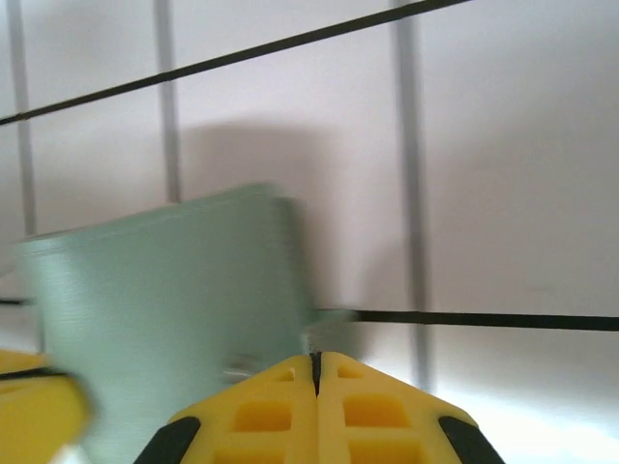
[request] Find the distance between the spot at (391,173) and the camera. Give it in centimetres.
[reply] 12.7
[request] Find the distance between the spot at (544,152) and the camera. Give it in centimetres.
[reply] 10.9
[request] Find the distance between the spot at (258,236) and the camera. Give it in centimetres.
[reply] 10.6
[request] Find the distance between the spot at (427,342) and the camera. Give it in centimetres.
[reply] 12.5
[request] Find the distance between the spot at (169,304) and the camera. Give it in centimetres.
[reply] 10.4
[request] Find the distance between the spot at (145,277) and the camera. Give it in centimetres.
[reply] 10.2
